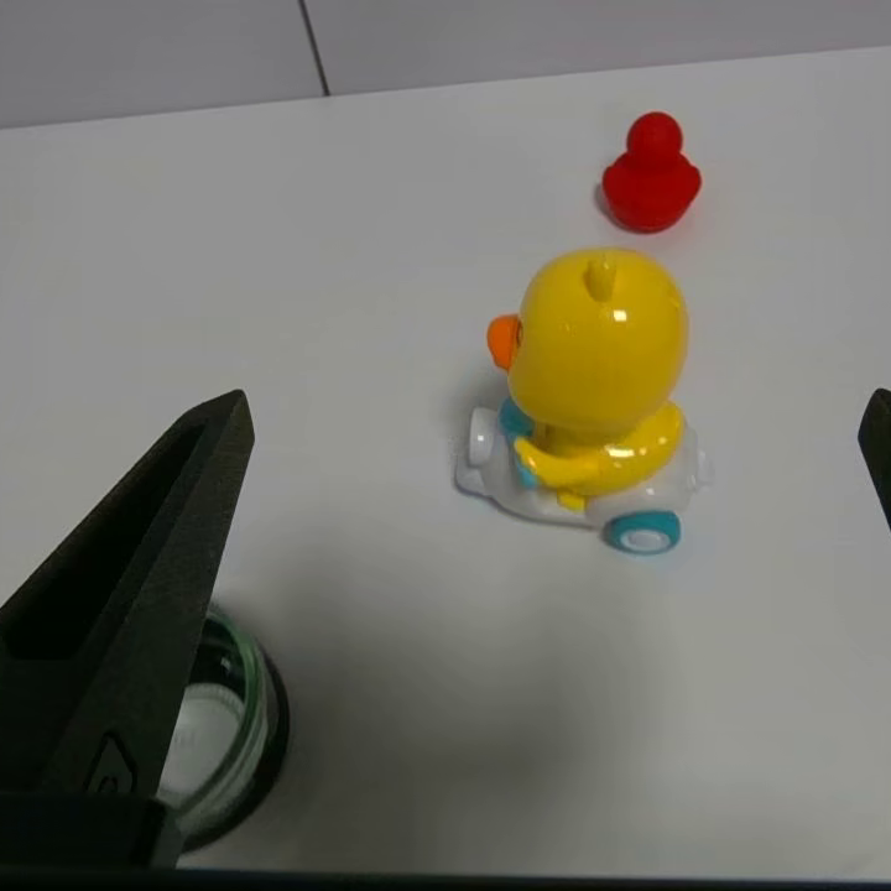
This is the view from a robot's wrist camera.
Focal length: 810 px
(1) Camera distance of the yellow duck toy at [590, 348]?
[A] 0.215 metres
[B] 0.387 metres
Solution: [A]
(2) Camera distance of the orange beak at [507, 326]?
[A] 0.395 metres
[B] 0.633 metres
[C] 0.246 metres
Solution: [C]
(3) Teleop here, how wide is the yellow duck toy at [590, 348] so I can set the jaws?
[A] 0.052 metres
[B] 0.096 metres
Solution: [A]
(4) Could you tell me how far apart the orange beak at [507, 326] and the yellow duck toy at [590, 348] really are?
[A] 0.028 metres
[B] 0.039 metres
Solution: [B]
